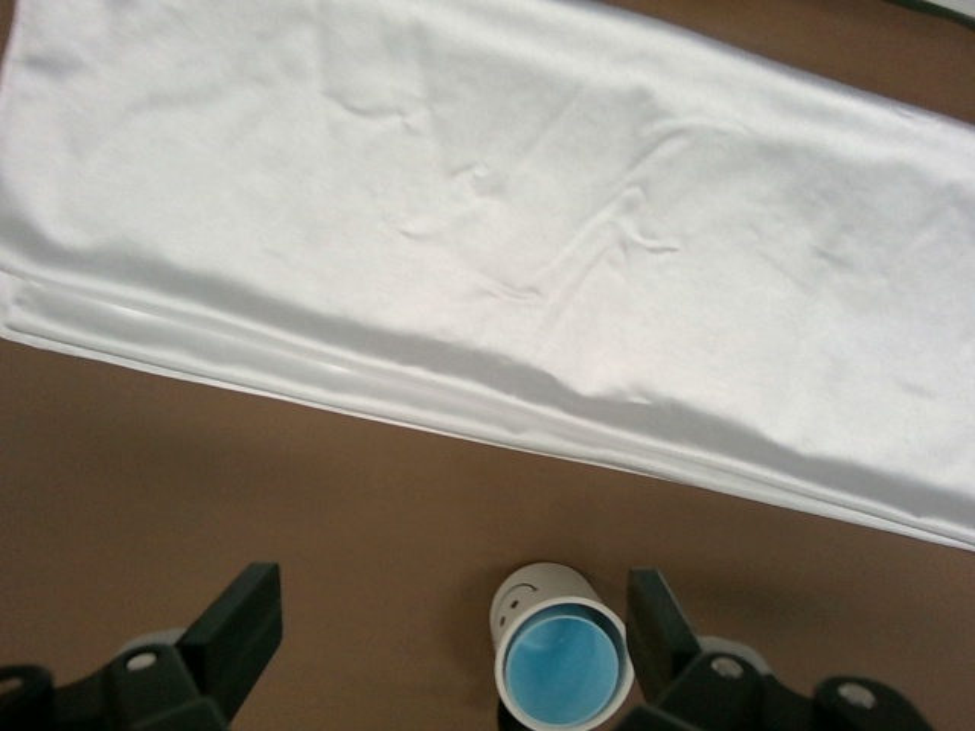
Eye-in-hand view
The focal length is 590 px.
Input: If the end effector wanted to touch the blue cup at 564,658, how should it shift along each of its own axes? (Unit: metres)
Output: 0.059m right; 0.153m down; 0.223m forward
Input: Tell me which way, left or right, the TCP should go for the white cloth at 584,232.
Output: right
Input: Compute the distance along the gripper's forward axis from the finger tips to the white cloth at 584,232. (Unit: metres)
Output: approximately 0.320m
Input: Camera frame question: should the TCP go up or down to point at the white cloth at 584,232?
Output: up
